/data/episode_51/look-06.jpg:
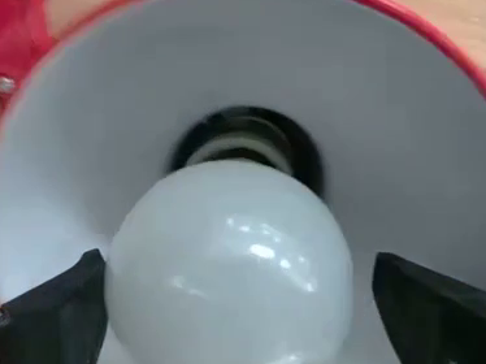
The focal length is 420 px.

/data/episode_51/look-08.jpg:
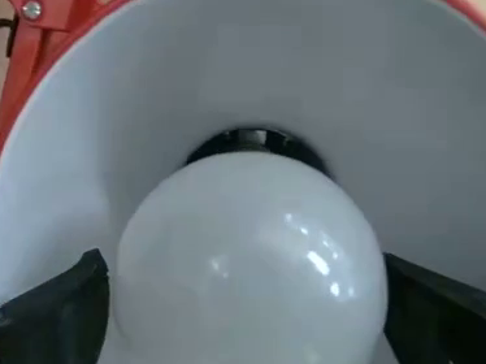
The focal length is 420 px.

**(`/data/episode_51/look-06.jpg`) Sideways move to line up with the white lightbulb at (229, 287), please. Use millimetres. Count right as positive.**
-5

